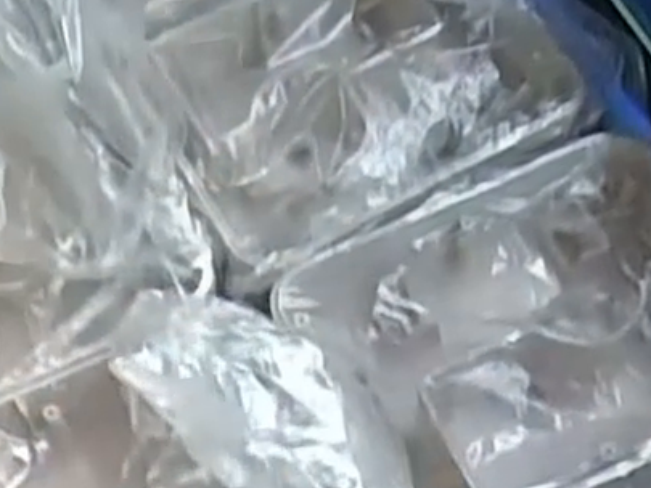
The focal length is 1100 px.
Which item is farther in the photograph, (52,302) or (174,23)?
(174,23)

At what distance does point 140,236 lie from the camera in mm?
333

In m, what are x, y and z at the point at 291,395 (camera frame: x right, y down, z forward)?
(-0.009, 0.041, 0.298)

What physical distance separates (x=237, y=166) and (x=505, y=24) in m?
0.10

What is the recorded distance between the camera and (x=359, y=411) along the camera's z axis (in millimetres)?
350

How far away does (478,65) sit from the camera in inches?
14.66

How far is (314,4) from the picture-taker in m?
0.38

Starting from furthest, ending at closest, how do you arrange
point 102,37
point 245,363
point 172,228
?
point 102,37 → point 172,228 → point 245,363

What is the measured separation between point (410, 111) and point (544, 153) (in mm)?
45

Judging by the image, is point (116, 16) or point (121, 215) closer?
point (121, 215)

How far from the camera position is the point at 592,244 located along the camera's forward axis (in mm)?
355

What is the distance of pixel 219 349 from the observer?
0.30 m

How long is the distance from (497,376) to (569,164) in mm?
71

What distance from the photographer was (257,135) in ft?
1.19

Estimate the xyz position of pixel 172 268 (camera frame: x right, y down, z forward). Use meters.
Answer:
(-0.046, 0.008, 0.332)

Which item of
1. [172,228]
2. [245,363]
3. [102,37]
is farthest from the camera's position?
[102,37]

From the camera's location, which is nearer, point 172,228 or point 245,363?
point 245,363

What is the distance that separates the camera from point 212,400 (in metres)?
0.29

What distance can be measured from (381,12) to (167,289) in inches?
5.33

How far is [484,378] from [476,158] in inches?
2.74

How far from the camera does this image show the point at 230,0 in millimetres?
384

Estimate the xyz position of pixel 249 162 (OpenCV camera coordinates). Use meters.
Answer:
(-0.025, -0.026, 0.363)
